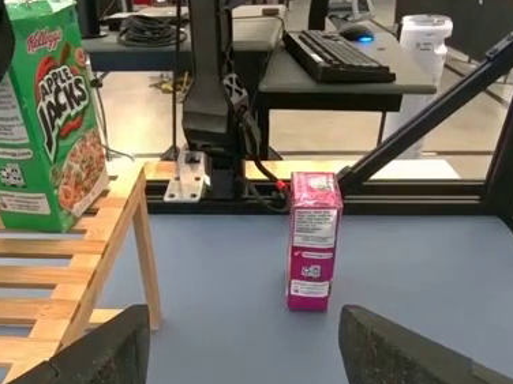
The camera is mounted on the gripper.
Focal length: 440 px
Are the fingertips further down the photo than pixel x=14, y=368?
No

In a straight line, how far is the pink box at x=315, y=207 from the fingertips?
About 28.6 centimetres

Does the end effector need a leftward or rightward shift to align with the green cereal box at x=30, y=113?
Left

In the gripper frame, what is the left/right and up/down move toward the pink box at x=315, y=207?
8.3 centimetres to the right / 4.2 centimetres down

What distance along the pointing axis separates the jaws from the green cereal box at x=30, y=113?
About 13.8 centimetres

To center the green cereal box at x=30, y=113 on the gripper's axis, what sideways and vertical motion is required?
10.0 centimetres to the left / 4.3 centimetres up

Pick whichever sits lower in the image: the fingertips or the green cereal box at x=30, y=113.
The fingertips

